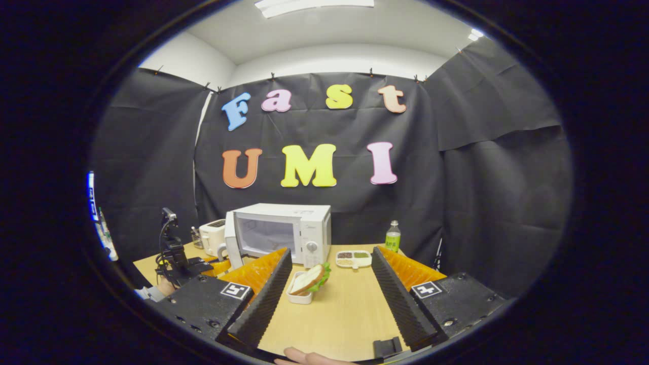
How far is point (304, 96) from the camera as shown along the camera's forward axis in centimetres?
103.0

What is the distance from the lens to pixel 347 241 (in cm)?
96.6

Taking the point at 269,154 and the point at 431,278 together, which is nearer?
the point at 431,278

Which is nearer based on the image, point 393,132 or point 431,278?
point 431,278

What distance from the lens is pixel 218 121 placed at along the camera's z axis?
0.919m

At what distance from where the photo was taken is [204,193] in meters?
0.908

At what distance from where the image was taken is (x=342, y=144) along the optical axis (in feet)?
3.307

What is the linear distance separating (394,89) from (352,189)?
929 mm

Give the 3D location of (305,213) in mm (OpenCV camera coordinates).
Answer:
(-86, 131, 649)

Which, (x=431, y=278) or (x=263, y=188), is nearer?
(x=431, y=278)

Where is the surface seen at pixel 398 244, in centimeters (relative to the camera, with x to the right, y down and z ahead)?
(30.8, 28.6, 60.6)

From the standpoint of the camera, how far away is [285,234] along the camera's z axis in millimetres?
887

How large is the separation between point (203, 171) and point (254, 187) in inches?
16.93

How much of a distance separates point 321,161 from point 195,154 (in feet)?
3.084

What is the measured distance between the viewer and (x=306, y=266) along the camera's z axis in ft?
1.863

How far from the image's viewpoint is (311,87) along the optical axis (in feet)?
3.362

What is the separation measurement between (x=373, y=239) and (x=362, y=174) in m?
0.476

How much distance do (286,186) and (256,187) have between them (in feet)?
0.673

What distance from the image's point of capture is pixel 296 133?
1.038 metres

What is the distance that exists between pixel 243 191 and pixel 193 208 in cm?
43.3

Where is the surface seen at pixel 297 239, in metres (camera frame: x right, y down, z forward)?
(-0.116, 0.241, 0.602)
